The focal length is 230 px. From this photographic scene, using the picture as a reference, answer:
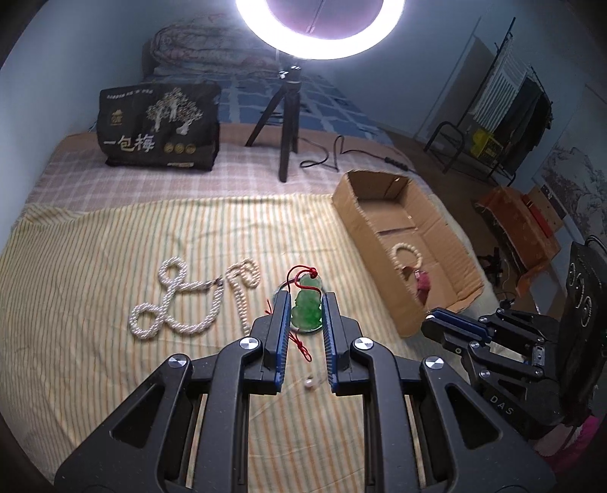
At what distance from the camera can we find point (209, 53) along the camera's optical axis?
715mm

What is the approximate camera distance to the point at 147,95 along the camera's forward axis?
10.07 inches

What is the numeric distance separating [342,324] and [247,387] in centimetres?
4.6

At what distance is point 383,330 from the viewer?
272mm

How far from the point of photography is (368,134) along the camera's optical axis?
0.73 meters

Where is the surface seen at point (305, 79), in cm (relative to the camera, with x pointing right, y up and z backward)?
(0.4, 88.3, -107.7)

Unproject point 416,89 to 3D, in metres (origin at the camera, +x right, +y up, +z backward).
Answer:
(0.961, 1.287, -1.538)

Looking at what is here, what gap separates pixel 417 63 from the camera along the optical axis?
1.32 metres

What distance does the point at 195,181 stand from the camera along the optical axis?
13.54 inches

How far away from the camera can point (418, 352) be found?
0.26 m

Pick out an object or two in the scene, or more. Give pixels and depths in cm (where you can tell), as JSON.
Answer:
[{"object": "green jade pendant", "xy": [308, 305], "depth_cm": 11.7}, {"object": "cable", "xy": [335, 151]}, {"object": "tripod", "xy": [288, 125], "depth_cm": 36.4}, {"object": "thick pearl necklace", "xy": [172, 299]}, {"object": "black printed bag", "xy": [159, 127], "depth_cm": 29.2}, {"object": "thin pearl strand", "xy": [247, 281]}]

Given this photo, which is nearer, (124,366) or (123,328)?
(124,366)

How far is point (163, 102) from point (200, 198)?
175 mm

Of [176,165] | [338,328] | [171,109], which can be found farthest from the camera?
[176,165]

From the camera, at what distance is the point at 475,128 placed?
172.0 centimetres

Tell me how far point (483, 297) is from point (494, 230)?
4.631 feet

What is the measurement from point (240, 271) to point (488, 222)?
1.82 m

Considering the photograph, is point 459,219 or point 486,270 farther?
point 459,219
